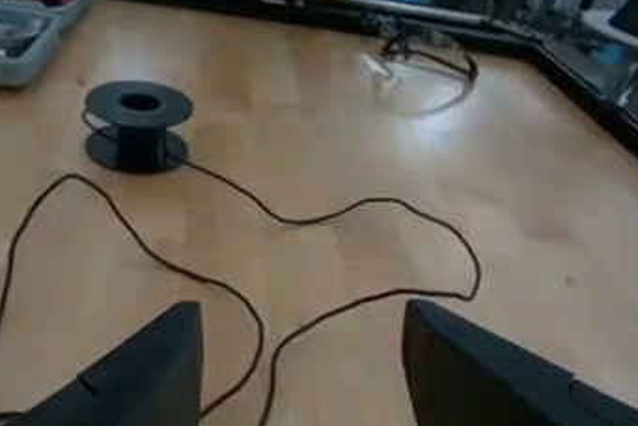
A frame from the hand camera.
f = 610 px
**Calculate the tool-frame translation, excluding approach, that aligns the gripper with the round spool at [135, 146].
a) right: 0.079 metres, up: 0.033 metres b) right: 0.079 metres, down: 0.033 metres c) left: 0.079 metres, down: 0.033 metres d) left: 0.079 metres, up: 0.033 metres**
c) left: 0.079 metres, down: 0.033 metres

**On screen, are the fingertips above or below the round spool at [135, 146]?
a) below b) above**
a) below

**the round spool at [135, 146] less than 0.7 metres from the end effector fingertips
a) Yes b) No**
a) Yes

